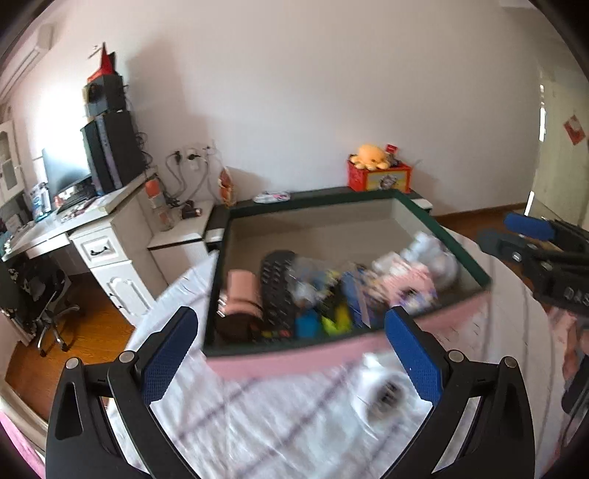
What is the distance between the camera and the copper tin at [239, 291] (millimeters)? Roughly is fine. Answer: 197
Tell me how far it is between the copper tin at [239, 291] and the dark green-rimmed box at [445, 236]. (in millimeters) Roughly is fine. Answer: 245
am i right that the black remote at [276, 284] is further from camera than the blue book at [353, 299] Answer: yes
I'm wondering how far the blue book at [353, 299] is from the black remote at [276, 284]. (in millimeters) Roughly is fine. Answer: 87
Compute the depth of the dark green-rimmed box at [445, 236] in camera coordinates. (in millimeters) Roughly is fine. Answer: 231
